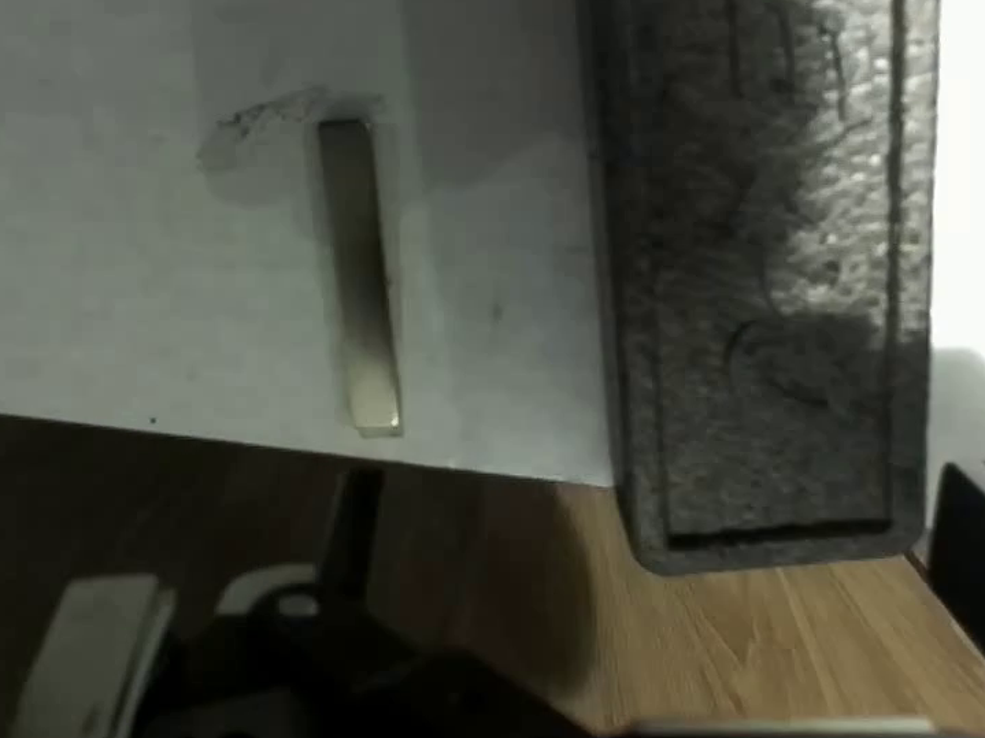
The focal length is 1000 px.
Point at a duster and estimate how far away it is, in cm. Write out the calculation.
Pixel: (774, 247)
Edge pixels: (603, 238), (932, 238)
Size in pixels = 932 - 603 = 329 px
Actual size ≈ 5.1 cm
Depth = focal length × actual size / size in pixels = 1000 × 5.1 / 329 = 15.5 cm
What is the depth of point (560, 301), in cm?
19.1
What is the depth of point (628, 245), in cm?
16.0
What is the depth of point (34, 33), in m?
0.19
